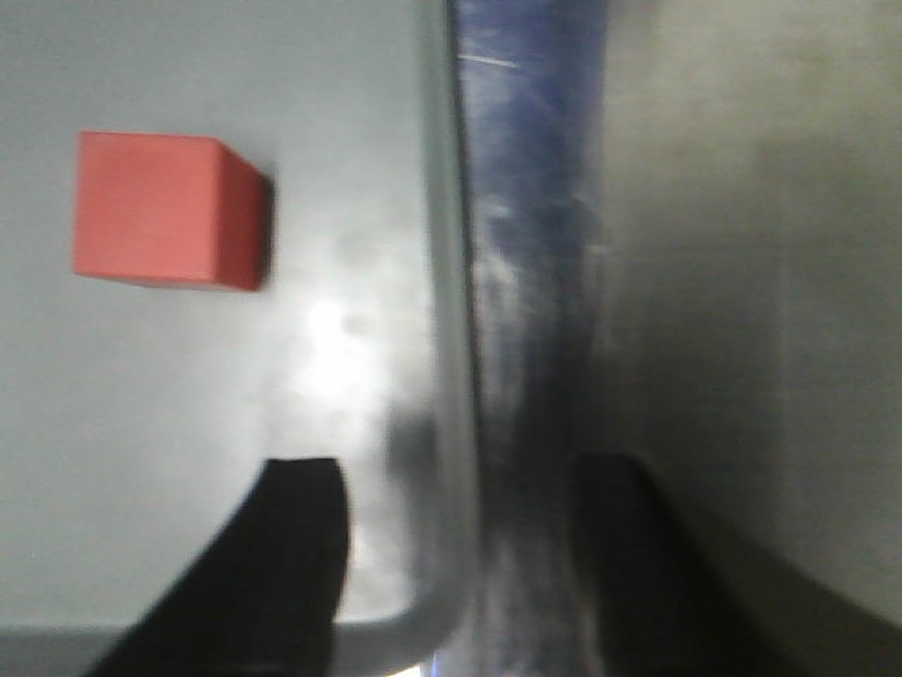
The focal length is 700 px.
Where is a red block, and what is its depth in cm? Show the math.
Location: (171, 208)
Endpoints: (77, 206), (266, 215)
Size in pixels = sqrt((266 - 77)^2 + (215 - 206)^2) = 189 px
Actual size ≈ 4.7 cm
Distance = focal length * actual size / size in pixels = 700 * 4.7 / 189 = 17.4 cm
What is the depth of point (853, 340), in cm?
19.2
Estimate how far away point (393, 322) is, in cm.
20.0
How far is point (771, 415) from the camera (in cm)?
19.2
